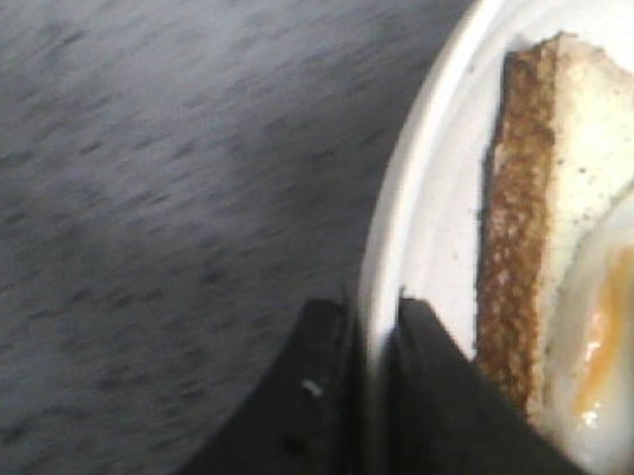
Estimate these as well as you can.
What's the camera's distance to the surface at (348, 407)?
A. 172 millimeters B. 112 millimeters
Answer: B. 112 millimeters
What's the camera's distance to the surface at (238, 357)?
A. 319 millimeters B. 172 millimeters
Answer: B. 172 millimeters
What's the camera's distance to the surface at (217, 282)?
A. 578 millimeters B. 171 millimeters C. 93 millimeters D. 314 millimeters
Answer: B. 171 millimeters
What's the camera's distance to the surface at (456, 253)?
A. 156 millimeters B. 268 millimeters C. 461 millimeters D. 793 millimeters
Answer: A. 156 millimeters
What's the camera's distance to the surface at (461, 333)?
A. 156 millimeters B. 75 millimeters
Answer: A. 156 millimeters
